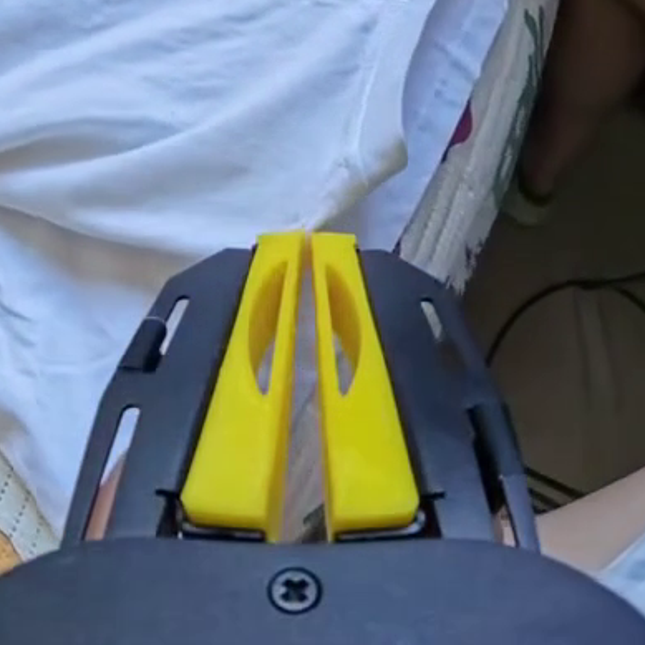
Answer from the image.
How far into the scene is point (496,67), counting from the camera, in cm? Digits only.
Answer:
25.6
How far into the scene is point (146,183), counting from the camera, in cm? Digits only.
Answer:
20.8
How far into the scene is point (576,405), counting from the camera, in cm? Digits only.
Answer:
75.4
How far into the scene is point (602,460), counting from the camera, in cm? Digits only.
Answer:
75.5
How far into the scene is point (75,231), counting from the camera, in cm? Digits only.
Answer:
21.0
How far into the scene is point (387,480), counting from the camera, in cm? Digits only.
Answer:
7.2
